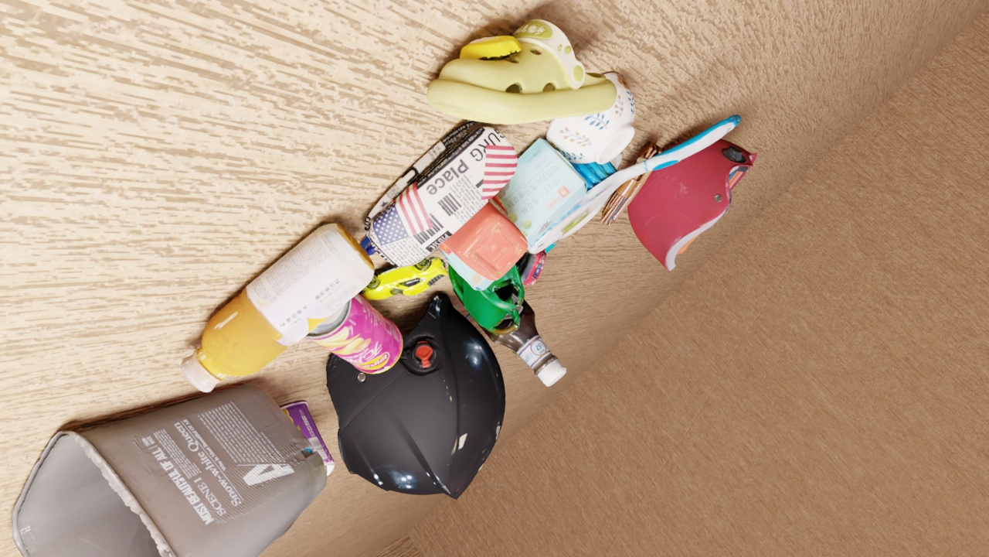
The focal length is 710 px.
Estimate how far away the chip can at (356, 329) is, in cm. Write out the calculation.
Opposite edges: (330, 316), (391, 367)
True span across the view ≈ 8.7 cm
Span in pixels = sqrt((391 - 330)^2 + (367 - 316)^2) = 80 px
Depth = focal length * true span / span in pixels = 710 * 8.7 / 80 = 77.2 cm
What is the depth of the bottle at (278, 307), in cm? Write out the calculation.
Opposite edges: (188, 380), (359, 244)
True span across the view ≈ 19.7 cm
Span in pixels = sqrt((359 - 188)^2 + (380 - 244)^2) = 218 px
Depth = focal length * true span / span in pixels = 710 * 19.7 / 218 = 64.2 cm
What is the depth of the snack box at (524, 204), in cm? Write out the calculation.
Opposite edges: (567, 159), (462, 276)
True span across the view ≈ 18.0 cm
Span in pixels = sqrt((567 - 462)^2 + (276 - 159)^2) = 157 px
Depth = focal length * true span / span in pixels = 710 * 18.0 / 157 = 81.4 cm
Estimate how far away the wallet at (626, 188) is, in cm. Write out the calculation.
Opposite edges: (656, 144), (603, 224)
True span across the view ≈ 14.2 cm
Span in pixels = sqrt((656 - 603)^2 + (224 - 144)^2) = 96 px
Depth = focal length * true span / span in pixels = 710 * 14.2 / 96 = 105.0 cm
